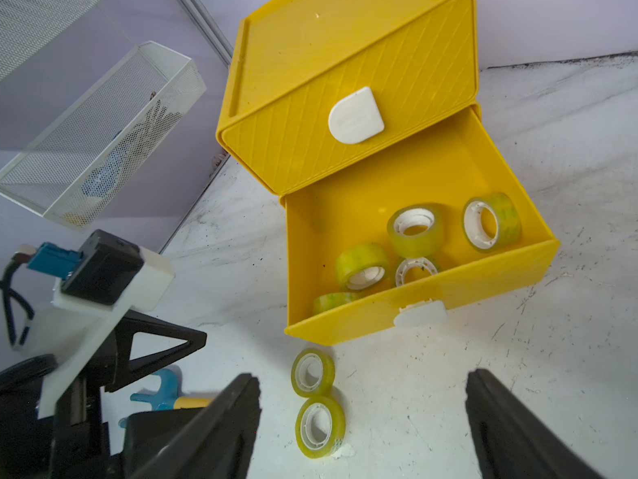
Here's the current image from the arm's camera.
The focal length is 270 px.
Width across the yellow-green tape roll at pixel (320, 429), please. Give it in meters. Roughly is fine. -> 0.05 meters
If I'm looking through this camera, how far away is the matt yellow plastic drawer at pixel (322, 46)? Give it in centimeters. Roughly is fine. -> 20 centimeters
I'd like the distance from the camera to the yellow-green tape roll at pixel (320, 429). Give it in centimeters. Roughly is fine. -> 28 centimeters
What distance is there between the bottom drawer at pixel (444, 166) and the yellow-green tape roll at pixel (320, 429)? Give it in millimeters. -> 283 millimeters
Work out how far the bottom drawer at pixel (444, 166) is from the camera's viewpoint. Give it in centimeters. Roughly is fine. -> 28 centimeters
